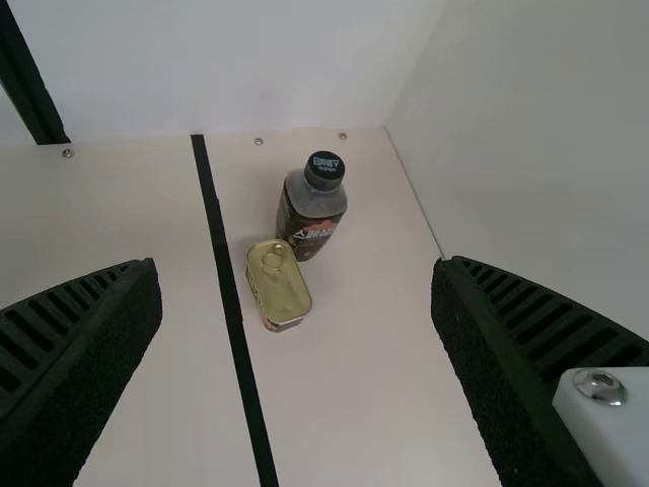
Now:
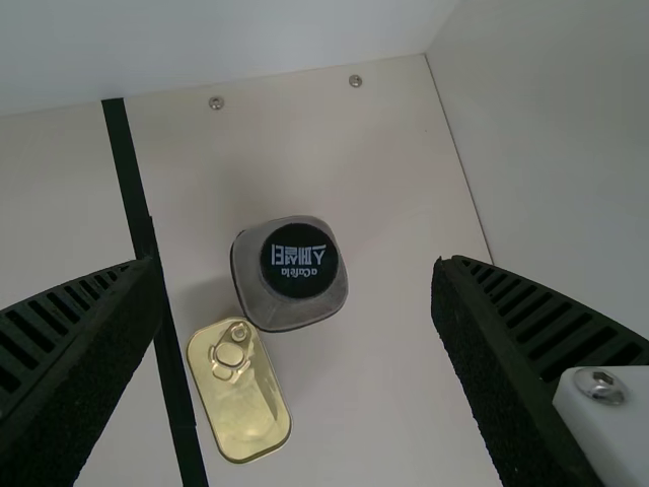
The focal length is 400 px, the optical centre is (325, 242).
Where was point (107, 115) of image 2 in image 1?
[193, 143]
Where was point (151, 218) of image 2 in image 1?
[218, 200]
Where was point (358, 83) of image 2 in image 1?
[344, 137]
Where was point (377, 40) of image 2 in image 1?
[355, 113]
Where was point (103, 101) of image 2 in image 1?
[192, 135]
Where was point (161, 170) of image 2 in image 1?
[225, 174]
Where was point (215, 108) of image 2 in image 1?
[258, 144]
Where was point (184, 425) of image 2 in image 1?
[234, 320]
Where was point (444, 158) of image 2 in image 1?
[399, 181]
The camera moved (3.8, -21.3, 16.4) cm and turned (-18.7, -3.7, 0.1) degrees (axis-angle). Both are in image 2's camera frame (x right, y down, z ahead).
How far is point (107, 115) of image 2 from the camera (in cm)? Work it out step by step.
In image 1: (193, 143)
Lens distortion: small
Corrected for the turn = (193, 143) rotated by (18.7, 3.7, -0.1) degrees = (204, -10)
Disparity in y = -10 - 115 = -125 px
Pixels from centre = -10 - 242 = -252 px
Depth = (focal length · move down - pixels from centre · move ahead) / disparity = (400 · (-21.3) - (-252) · 16.4) / (-125) = (-8520 - (-4132.8)) / (-125) = -4387.2 / (-125) = 35.1 cm
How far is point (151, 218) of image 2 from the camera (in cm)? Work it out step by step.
In image 1: (218, 200)
Lens distortion: small
Corrected for the turn = (218, 200) rotated by (18.7, 3.7, -0.1) degrees = (237, 60)
Disparity in y = 60 - 218 = -158 px
Pixels from centre = 60 - 242 = -182 px
Depth = (focal length · move down - pixels from centre · move ahead) / disparity = (400 · (-21.3) - (-182) · 16.4) / (-158) = (-8520 - (-2984.8)) / (-158) = -5535.2 / (-158) = 35.0 cm
